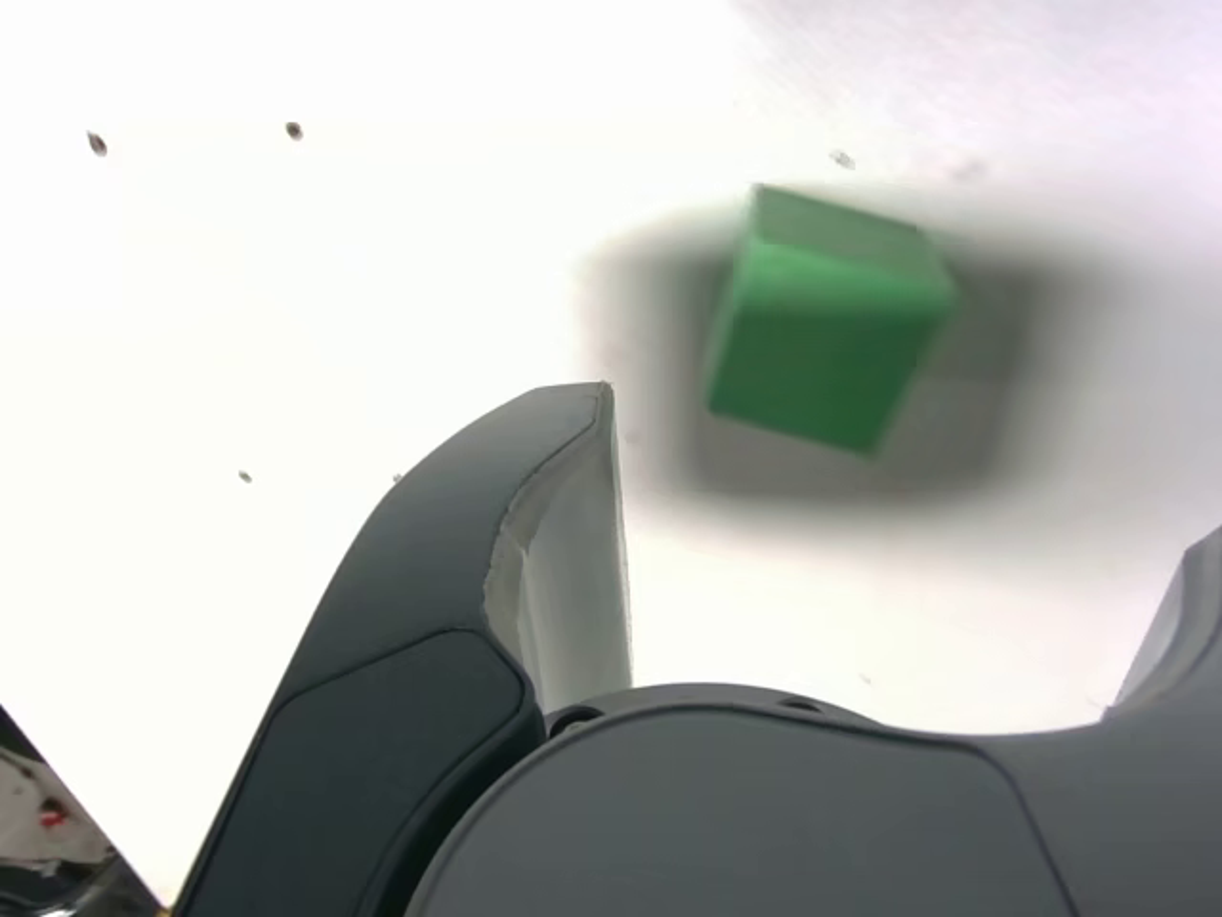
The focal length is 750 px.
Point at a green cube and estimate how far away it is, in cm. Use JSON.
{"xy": [837, 304], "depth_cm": 14.4}
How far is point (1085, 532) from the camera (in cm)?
20.9
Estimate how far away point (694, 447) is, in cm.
21.6
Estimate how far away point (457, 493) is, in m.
0.093
